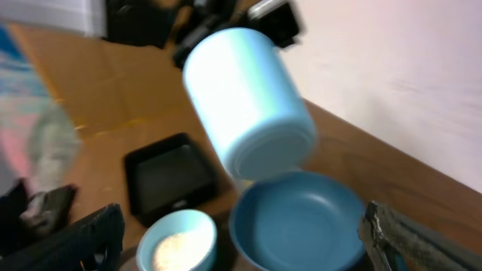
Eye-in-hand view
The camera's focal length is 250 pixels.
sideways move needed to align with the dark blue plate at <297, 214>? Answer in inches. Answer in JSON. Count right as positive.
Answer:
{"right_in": 4.0}
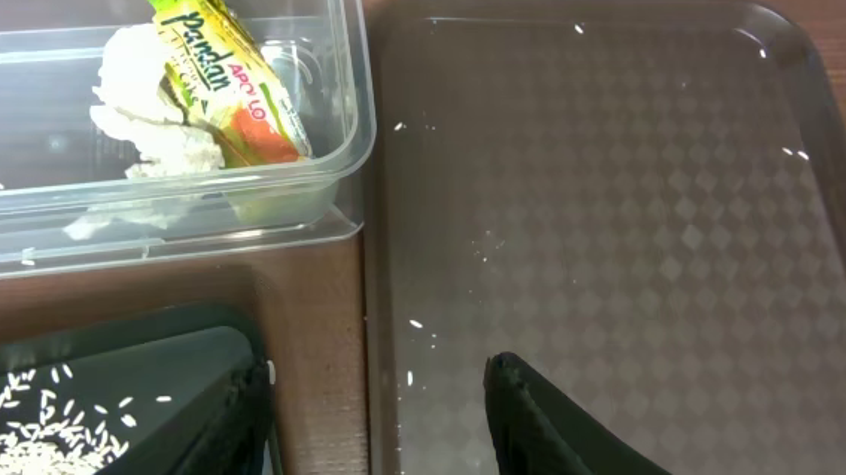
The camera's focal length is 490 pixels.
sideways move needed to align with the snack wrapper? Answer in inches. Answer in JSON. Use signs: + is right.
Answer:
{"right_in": -3.0}
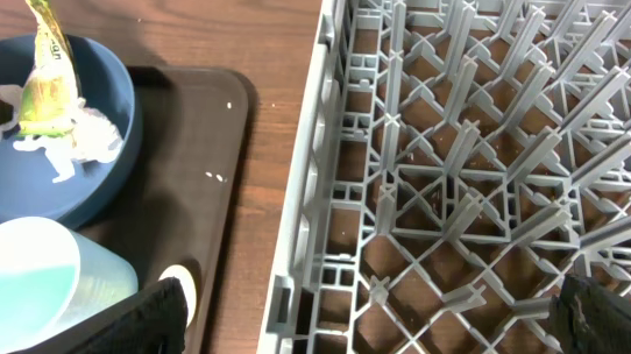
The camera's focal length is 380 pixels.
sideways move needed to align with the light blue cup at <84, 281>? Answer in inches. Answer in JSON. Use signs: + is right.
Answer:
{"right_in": -6.5}
